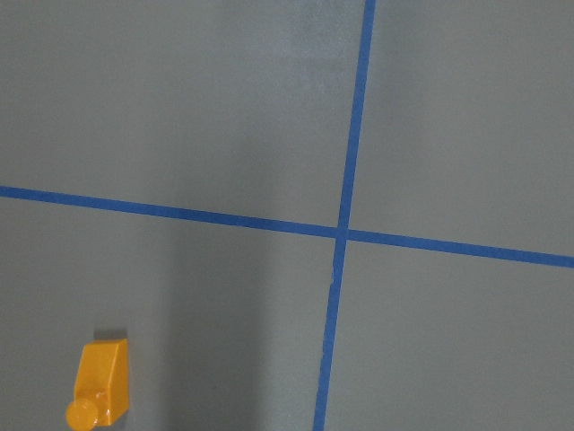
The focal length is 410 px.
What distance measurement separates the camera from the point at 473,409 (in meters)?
0.37

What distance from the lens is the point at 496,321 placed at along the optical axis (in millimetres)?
373

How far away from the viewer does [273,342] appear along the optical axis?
0.38 meters

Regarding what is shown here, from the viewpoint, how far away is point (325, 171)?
1.259ft

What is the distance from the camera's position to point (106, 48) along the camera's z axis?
395mm

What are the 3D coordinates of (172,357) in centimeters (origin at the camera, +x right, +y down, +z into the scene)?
(-10.5, 13.1, 37.9)

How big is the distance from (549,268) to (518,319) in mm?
54

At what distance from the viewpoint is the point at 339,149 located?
38.4cm

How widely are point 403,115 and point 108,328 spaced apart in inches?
13.19

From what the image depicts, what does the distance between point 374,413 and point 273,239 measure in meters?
0.18

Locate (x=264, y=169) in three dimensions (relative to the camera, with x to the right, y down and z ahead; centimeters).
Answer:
(-2.2, -4.2, 38.5)

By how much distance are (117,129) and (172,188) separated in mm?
77

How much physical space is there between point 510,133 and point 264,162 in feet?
0.75

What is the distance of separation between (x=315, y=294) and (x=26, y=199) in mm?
285

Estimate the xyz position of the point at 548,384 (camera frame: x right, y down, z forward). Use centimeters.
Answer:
(23.3, 15.3, 36.9)

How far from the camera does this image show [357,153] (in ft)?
1.26

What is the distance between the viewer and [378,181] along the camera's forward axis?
15.03 inches

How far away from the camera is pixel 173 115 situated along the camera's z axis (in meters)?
0.39
